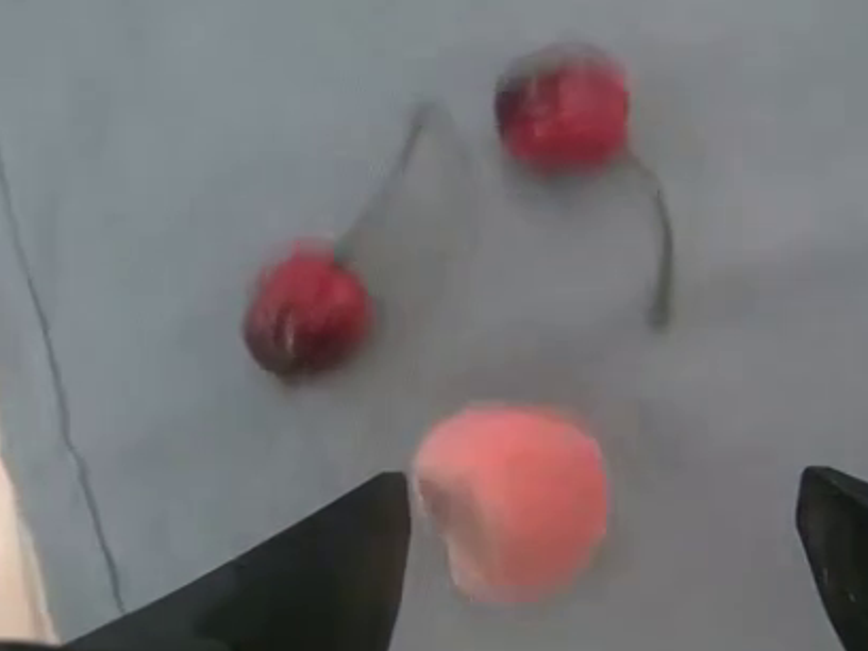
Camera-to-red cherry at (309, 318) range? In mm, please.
115 millimetres

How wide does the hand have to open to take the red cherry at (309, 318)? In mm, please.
23 millimetres

